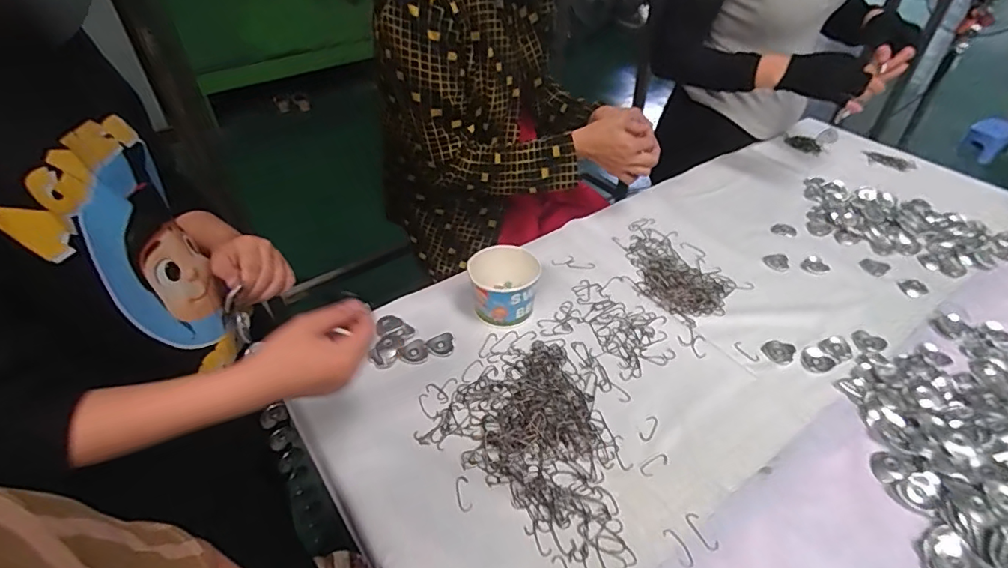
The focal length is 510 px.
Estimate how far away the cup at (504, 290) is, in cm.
68.4
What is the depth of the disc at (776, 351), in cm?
65.0
